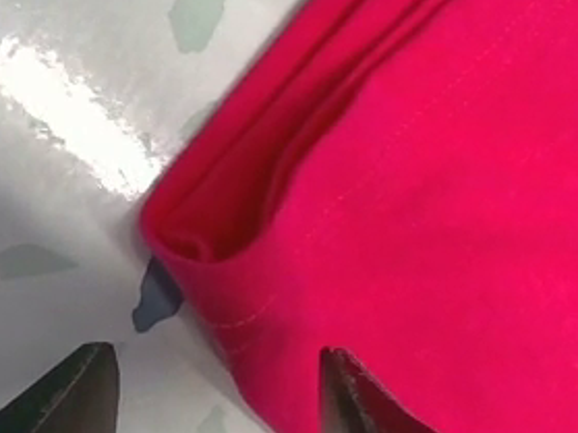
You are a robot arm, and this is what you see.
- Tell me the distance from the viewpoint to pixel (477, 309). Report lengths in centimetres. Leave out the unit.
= 20
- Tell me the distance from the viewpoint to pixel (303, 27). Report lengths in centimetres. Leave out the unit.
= 16
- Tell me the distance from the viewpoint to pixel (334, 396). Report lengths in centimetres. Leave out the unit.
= 12
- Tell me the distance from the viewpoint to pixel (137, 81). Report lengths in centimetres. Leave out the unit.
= 15
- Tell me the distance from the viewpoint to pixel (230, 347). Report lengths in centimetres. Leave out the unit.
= 17
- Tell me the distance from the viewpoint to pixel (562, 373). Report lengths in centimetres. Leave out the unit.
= 21
